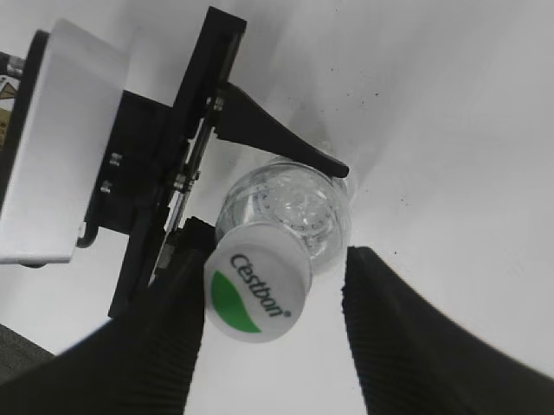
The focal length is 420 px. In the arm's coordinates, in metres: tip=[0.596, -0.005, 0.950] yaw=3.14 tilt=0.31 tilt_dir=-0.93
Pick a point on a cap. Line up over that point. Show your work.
Cap: pixel (257, 294)
Where the gripper would land: (275, 280)
Offset right in the image ≈ -0.004 m
Offset up in the image ≈ -0.001 m
Image right, in the arm's axes = (cos(yaw), sin(yaw)) = (cos(3.14), sin(3.14)) = (-1.000, 0.002)
Image up, in the arm's axes = (-sin(yaw), cos(yaw)) = (-0.002, -1.000)
Move = offset right · image right + offset up · image up = -0.004 · (-1.000, 0.002) + (-0.001) · (-0.002, -1.000) = (0.004, 0.001) m
Target = tip + move = (0.596, -0.005) + (0.004, 0.001) = (0.600, -0.004) m
Distance to move = √(0.004² + 0.001²) = 0.004 m
Already lined up (within 0.02 m)? 0.004 < 0.02, so yes
